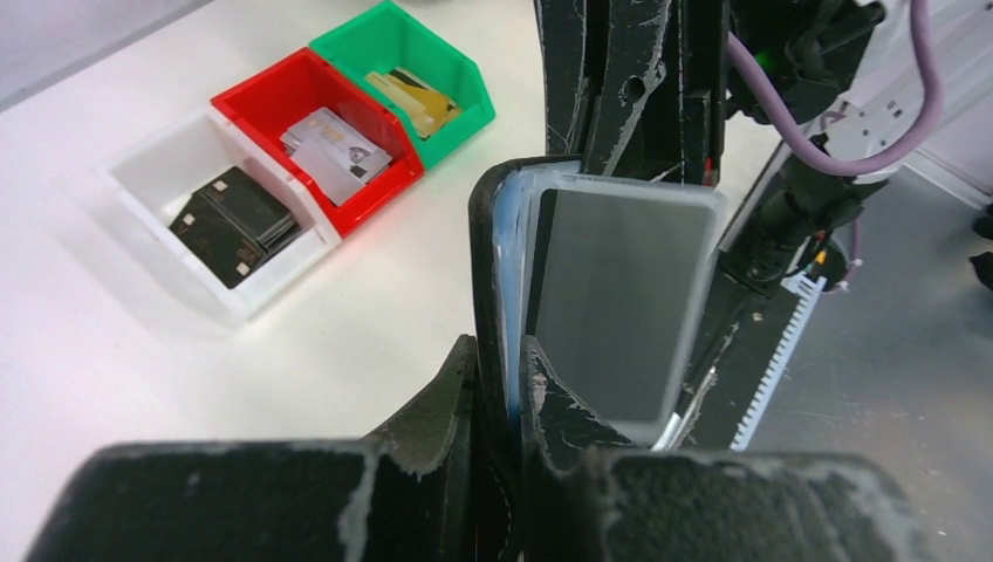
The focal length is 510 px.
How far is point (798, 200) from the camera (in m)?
0.545
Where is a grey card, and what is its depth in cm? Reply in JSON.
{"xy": [621, 305], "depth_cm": 14.1}
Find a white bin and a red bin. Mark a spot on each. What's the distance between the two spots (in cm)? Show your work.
White bin: pixel (152, 152), depth ≈ 46.5 cm
Red bin: pixel (264, 100), depth ≈ 51.5 cm
Difference in the image plane ≈ 10.4 cm
Depth difference = 51.5 − 46.5 = 5.0 cm
Distance = √(difference in the image plane² + depth difference²) = √(10.4² + 5.0²) = 11.5 cm
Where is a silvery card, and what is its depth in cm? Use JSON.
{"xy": [334, 146], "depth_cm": 54.6}
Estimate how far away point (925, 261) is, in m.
0.648
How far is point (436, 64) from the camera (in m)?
0.595
